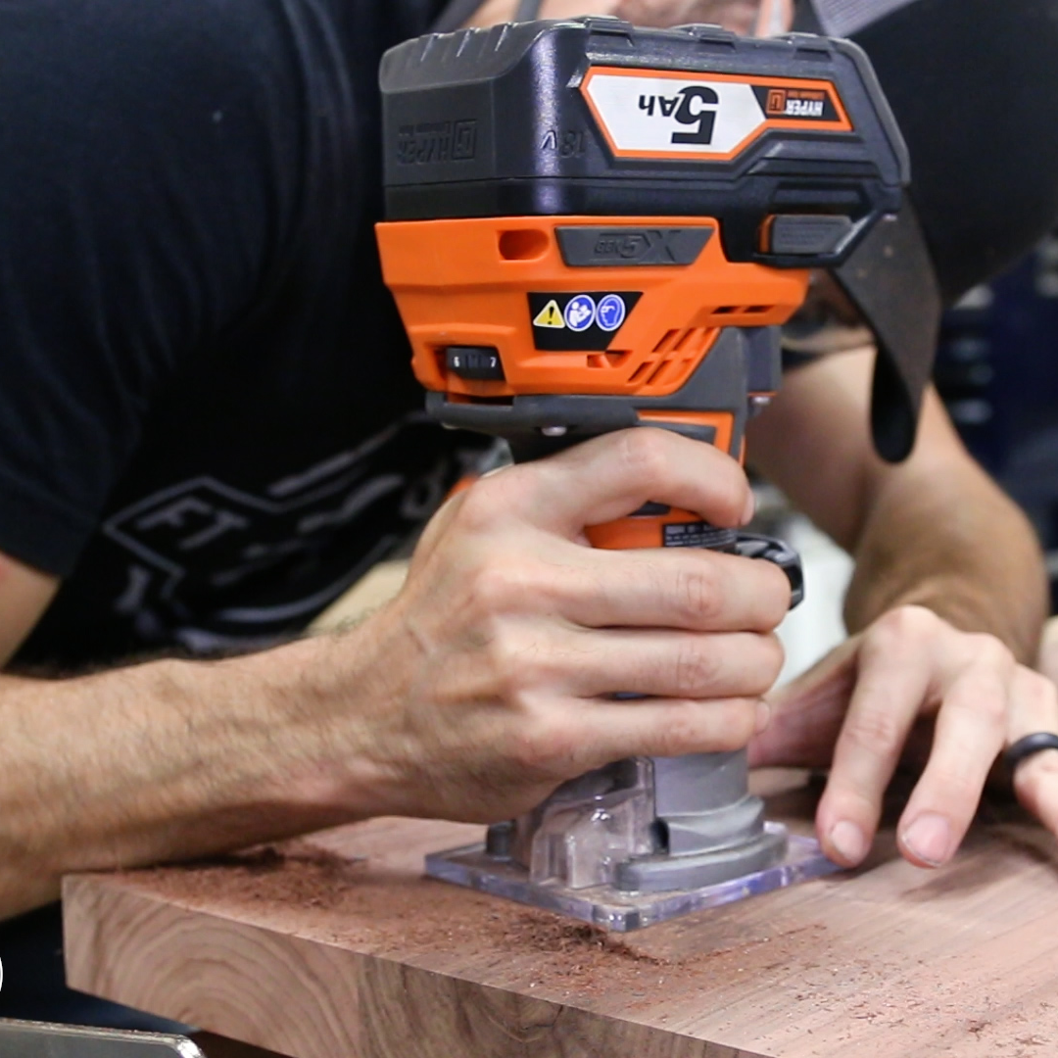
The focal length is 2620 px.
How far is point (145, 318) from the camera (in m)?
0.85
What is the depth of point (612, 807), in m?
0.76
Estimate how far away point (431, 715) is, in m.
0.75
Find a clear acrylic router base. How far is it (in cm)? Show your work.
Pixel: (623, 902)
Endpoints: (431, 876), (838, 868)
Apparent span = √((838 − 431)² + (876 − 868)²) = 407 px
Physical span ≈ 11.8 cm
Depth = focal length × physical span ÷ apparent span = 2620 × 11.8 ÷ 407 = 76.0 cm
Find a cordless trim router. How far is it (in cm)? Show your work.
Pixel: (642, 318)
Endpoints: (642, 32), (649, 921)
Apparent span = √((649 − 642)² + (921 − 32)²) = 889 px
Physical span ≈ 24.7 cm
Depth = focal length × physical span ÷ apparent span = 2620 × 24.7 ÷ 889 = 72.8 cm
